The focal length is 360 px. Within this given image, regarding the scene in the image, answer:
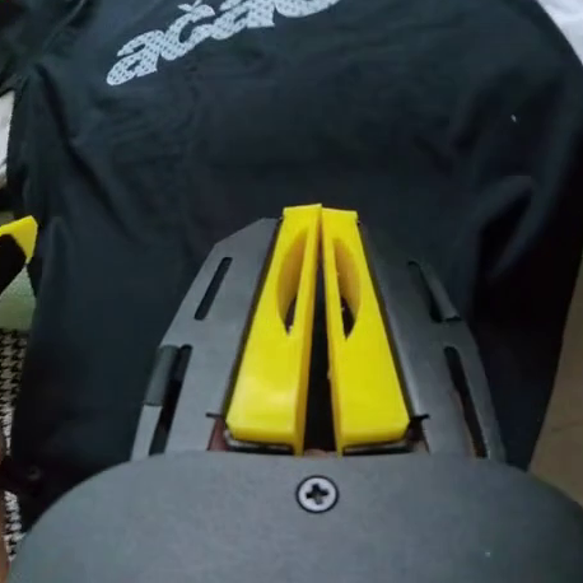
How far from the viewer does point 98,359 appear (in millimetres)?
288

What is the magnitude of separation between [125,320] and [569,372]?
73.5 cm

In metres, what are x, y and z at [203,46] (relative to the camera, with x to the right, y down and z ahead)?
(-0.100, -0.249, 0.310)

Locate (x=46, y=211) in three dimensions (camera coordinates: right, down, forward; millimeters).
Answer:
(-269, -74, 334)

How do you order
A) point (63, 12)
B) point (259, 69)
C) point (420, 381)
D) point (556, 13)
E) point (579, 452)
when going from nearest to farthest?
point (420, 381) < point (556, 13) < point (259, 69) < point (63, 12) < point (579, 452)

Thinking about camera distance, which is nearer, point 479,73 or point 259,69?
point 479,73

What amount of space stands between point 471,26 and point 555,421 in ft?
2.28

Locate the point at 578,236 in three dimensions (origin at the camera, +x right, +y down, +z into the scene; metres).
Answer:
(0.169, -0.026, 0.165)

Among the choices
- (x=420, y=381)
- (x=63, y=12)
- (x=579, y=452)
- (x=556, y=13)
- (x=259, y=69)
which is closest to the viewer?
(x=420, y=381)

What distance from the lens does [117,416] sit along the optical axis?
0.891 feet

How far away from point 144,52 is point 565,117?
430 millimetres

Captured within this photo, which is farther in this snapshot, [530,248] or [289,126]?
[289,126]

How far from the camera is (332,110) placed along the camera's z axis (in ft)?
0.81

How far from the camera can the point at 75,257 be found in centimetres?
31.9

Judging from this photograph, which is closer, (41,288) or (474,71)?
(474,71)

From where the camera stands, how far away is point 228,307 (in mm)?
84

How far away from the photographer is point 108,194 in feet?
1.05

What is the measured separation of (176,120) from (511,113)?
0.935 ft

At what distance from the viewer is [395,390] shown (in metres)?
0.07

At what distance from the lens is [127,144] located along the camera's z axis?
12.55 inches

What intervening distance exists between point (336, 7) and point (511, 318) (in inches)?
12.02

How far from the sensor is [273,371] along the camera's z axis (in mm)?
73

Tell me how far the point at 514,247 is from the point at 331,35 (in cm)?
23.7
